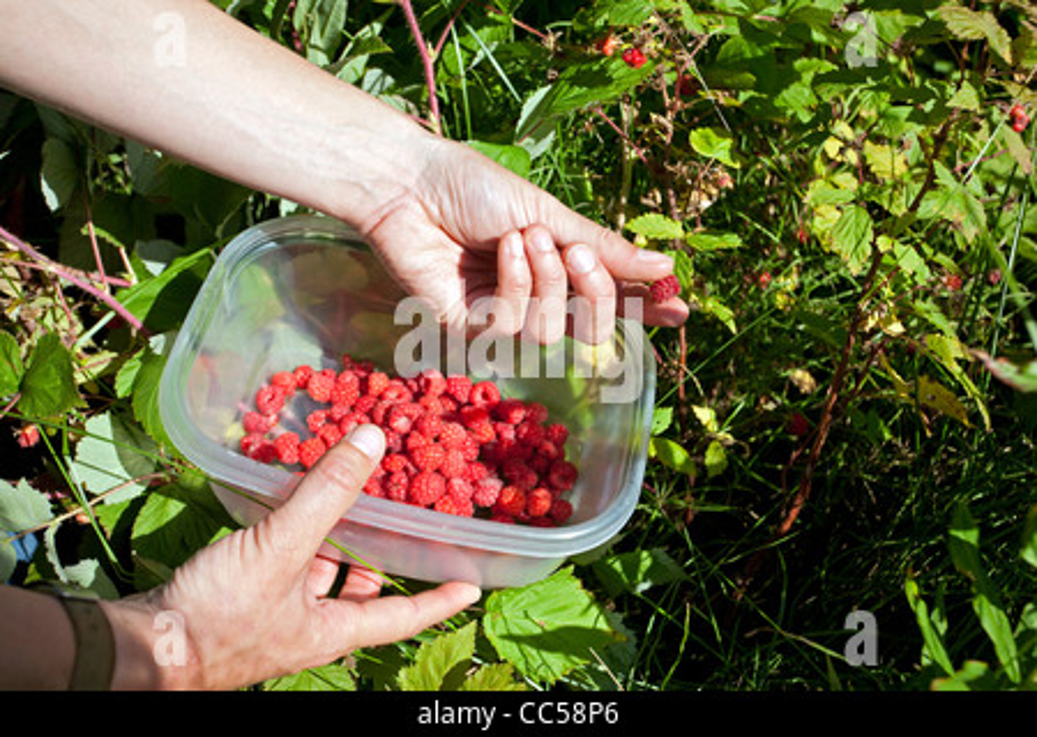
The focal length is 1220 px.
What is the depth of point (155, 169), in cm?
58.2
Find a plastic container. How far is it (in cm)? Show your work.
Location: (362, 318)
Edge pixels: (187, 323), (639, 494)
Size in pixels = √((639 − 187)² + (494 − 323)²) = 483 px
Physical size ≈ 22.9 cm
Depth = focal length × physical size ÷ size in pixels = 1220 × 22.9 ÷ 483 = 57.8 cm
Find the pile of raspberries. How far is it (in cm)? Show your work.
Location: (425, 441)
Edge pixels: (254, 399), (577, 475)
Size in pixels = √((577 − 254)² + (475 − 399)²) = 332 px
Physical size ≈ 15.8 cm
Depth = focal length × physical size ÷ size in pixels = 1220 × 15.8 ÷ 332 = 58.1 cm
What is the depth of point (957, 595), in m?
0.56
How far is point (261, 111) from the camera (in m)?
0.51
